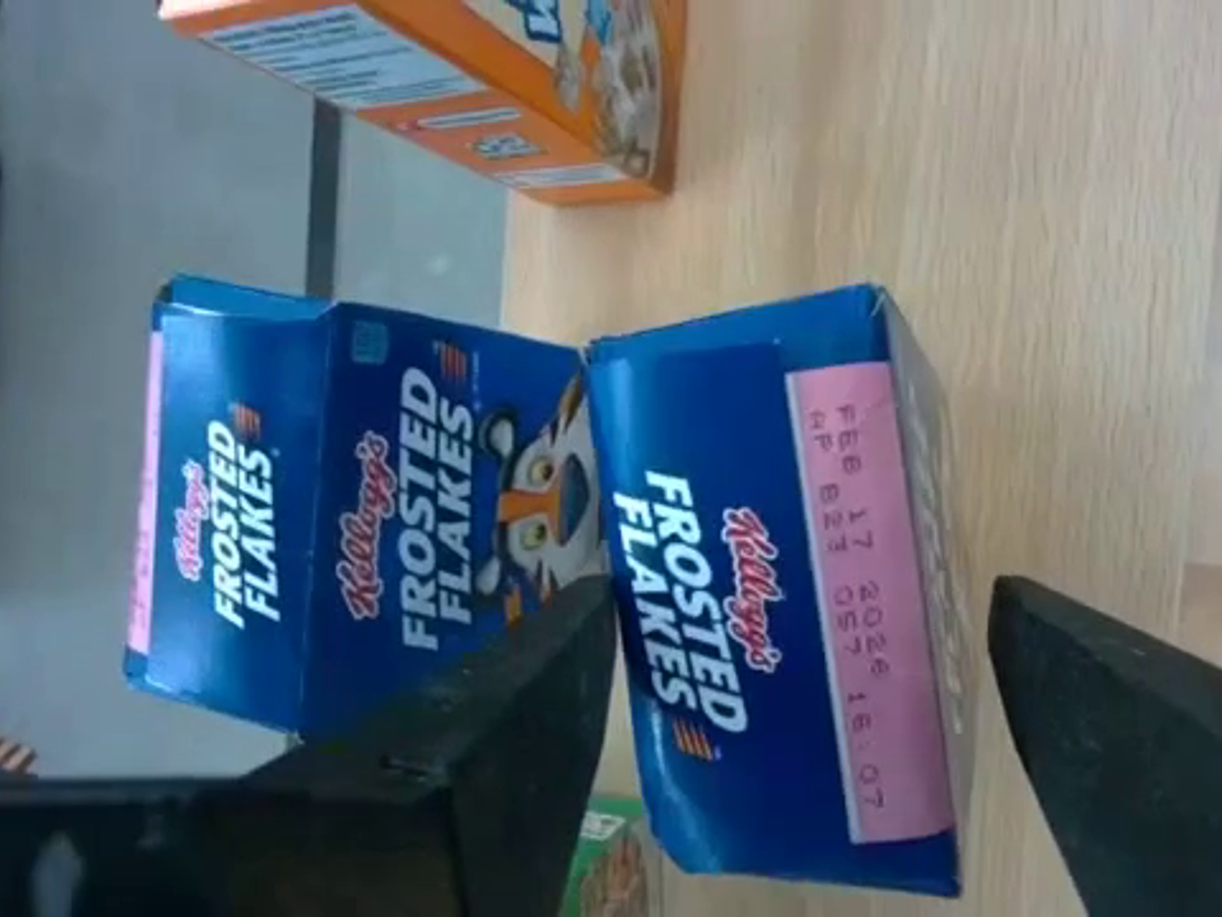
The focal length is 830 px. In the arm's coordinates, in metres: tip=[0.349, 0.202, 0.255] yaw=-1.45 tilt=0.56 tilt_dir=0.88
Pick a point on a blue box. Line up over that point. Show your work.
Blue box: pixel (762, 648)
Going straight down, the gripper lands at: (806, 610)
Gap right in the image ≈ 0.000 m
Gap up in the image ≈ -0.003 m
Image right, in the arm's axes = (cos(yaw), sin(yaw)) = (cos(-1.45), sin(-1.45)) = (0.121, -0.993)
Image up, in the arm's axes = (-sin(yaw), cos(yaw)) = (0.993, 0.121)
Move = gap right × image right + gap up × image up = 0.000 × (0.121, -0.993) + (-0.003) × (0.993, 0.121) = (-0.003, 0.000) m
Goal = tip + move = (0.349, 0.202) + (-0.003, 0.000) = (0.346, 0.202) m
Distance to move = √((-0.003)² + 0.000²) = 0.003 m
Lined up before moving (within 0.02 m)? 0.003 < 0.02, so yes
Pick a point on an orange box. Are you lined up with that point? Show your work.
Orange box: pixel (459, 92)
Going straight down, the gripper lands at: (806, 610)
Gap right in the image ≈ -0.078 m
Gap up in the image ≈ 0.097 m
Image right, in the arm's axes = (cos(yaw), sin(yaw)) = (cos(-1.45), sin(-1.45)) = (0.121, -0.993)
Image up, in the arm's axes = (-sin(yaw), cos(yaw)) = (0.993, 0.121)
Move = gap right × image right + gap up × image up = -0.078 × (0.121, -0.993) + 0.097 × (0.993, 0.121) = (0.087, 0.089) m
Goal = tip + move = (0.349, 0.202) + (0.087, 0.089) = (0.436, 0.291) m
Distance to move = √(0.087² + 0.089²) = 0.124 m
Lined up (within 0.02 m)? 0.124 ≥ 0.02, so no
